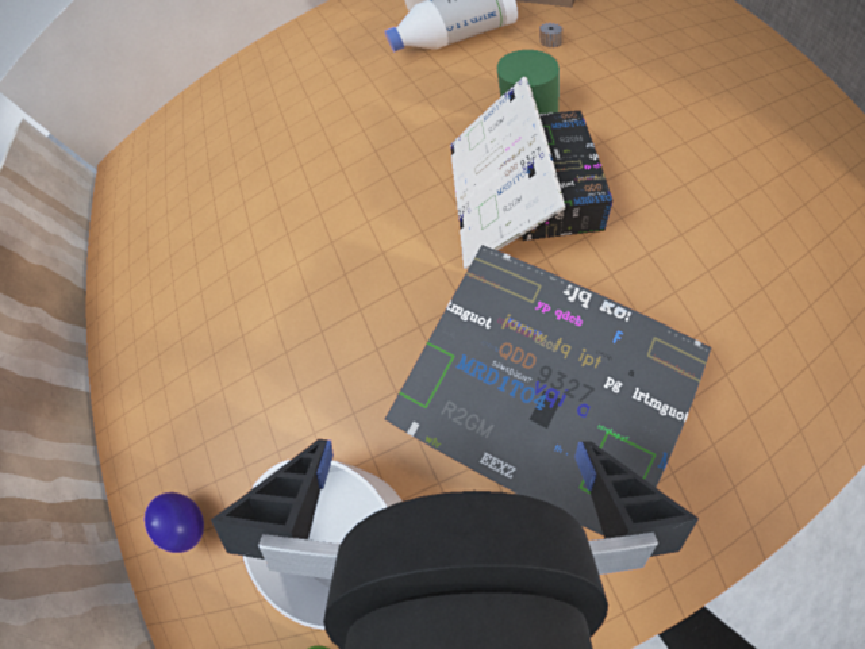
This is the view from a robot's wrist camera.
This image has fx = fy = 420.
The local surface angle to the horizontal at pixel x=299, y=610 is 84°.
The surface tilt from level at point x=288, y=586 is 82°.
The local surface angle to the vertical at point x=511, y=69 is 90°.
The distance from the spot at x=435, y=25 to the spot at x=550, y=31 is 13.1 cm.
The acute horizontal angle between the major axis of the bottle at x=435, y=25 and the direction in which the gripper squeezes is 23°.
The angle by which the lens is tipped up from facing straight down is 22°.
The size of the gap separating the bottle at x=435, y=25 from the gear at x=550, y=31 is 3.3 cm.
